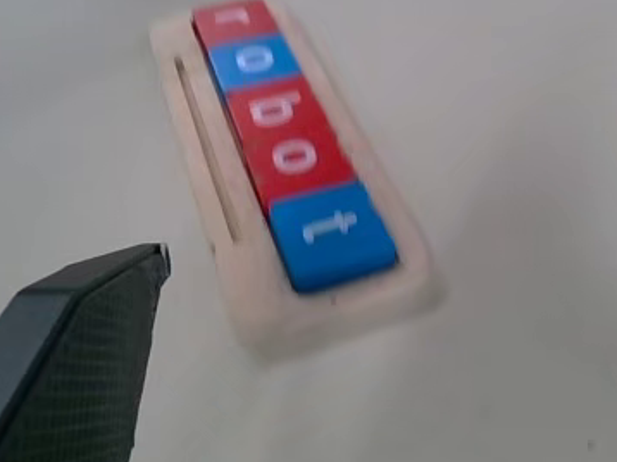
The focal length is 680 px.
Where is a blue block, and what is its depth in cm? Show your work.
Location: (333, 238)
Opposite edges: (281, 252), (380, 217)
Span in the image = sqrt((380 - 281)^2 + (252 - 217)^2) = 105 px
Actual span: about 3.3 cm
Distance from the camera = focal length * actual span / span in the image = 680 * 3.3 / 105 = 21.4 cm
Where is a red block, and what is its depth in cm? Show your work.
Location: (236, 19)
Opposite edges: (196, 29), (270, 13)
Span in the image = sqrt((270 - 196)^2 + (29 - 13)^2) = 76 px
Actual span: about 3.4 cm
Distance from the camera = focal length * actual span / span in the image = 680 * 3.4 / 76 = 30.4 cm
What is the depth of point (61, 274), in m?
0.080
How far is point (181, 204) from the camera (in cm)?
23.8
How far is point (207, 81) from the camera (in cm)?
28.7
